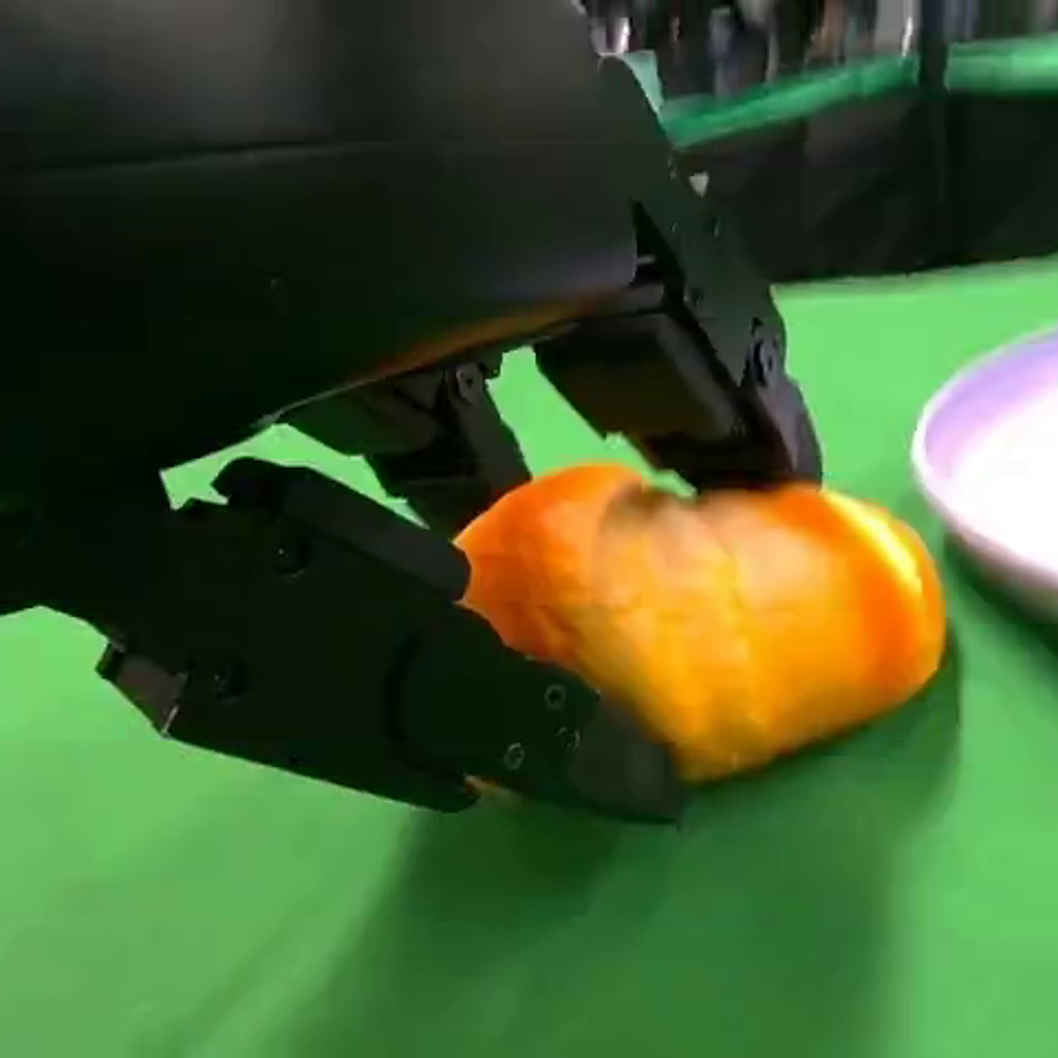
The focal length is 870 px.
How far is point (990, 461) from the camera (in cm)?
23.5
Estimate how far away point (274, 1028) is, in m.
0.127
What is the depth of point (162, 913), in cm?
15.4
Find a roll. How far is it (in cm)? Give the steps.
Position in the image: (708, 620)
Edge pixels: (680, 776), (710, 495)
Apparent size = √((710 − 680)² + (776 − 495)²) = 283 px
Real size ≈ 4.5 cm
Distance = focal length × real size ÷ apparent size = 870 × 4.5 ÷ 283 = 13.8 cm
